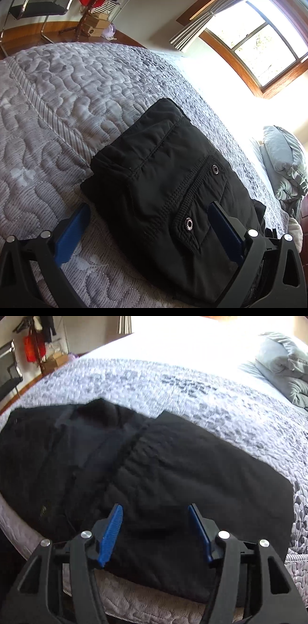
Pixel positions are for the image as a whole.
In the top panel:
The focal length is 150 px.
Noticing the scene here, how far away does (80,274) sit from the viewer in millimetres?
69

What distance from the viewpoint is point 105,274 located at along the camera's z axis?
8.0 centimetres

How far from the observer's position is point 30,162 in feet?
0.291

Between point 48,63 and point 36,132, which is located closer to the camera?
point 36,132

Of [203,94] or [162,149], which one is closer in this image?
[162,149]

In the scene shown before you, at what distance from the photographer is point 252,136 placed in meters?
1.234

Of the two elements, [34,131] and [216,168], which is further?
[216,168]

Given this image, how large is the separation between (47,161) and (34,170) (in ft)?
0.049

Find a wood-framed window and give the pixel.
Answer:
[263, 45]

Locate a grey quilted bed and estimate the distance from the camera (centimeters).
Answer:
(31, 113), 10.5 centimeters

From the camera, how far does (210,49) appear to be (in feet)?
4.816

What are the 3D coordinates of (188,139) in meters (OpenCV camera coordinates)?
(0.039, -0.016, 0.162)

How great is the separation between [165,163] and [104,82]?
0.501 ft

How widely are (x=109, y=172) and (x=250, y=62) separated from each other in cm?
234.3

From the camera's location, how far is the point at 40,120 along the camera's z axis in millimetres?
110

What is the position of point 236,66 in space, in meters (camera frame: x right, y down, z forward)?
(1.107, -1.182, 1.467)

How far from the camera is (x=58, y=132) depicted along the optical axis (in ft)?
0.391

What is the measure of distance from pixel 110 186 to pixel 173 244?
2.60 inches

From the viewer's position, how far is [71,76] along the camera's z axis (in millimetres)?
156
